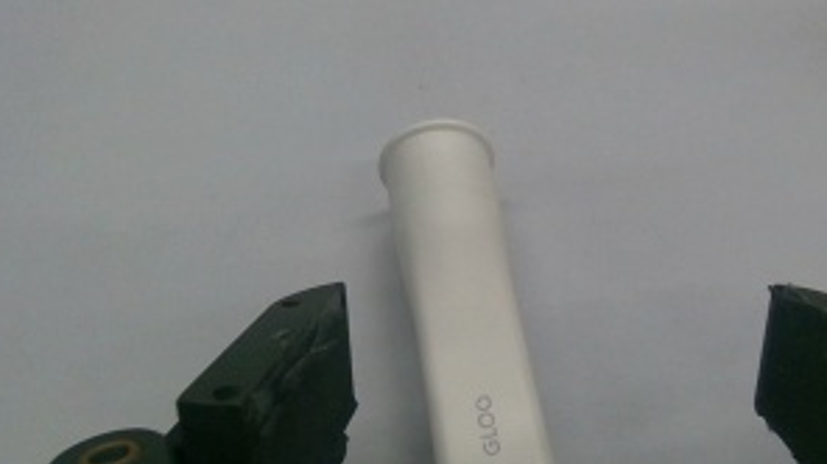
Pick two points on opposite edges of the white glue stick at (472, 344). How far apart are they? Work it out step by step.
Physical size ≈ 1.8 cm
Endpoints: (424, 353), (523, 335)
Apparent size = √((523 - 424)² + (353 - 335)²) = 101 px
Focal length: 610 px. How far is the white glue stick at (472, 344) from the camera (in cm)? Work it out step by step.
Distance = focal length · physical size / apparent size = 610 · 1.8 / 101 = 10.9 cm
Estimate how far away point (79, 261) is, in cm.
14.1
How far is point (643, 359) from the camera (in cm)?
13.3
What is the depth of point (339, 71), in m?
0.180
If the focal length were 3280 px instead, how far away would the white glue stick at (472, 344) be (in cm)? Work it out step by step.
Distance = focal length · physical size / apparent size = 3280 · 1.8 / 101 = 58.5 cm
